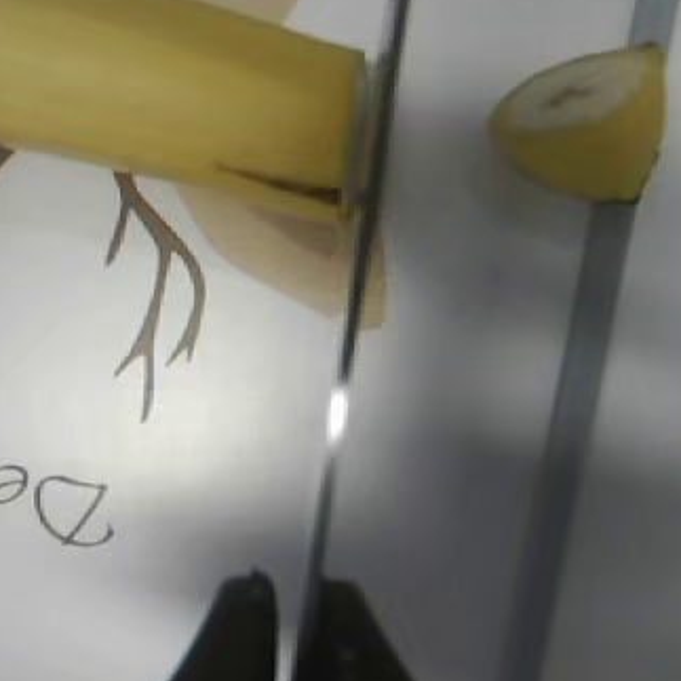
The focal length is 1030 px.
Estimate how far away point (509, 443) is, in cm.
20.9
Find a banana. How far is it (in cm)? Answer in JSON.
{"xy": [580, 127], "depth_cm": 18.0}
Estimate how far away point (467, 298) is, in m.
0.209
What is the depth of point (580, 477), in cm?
20.9
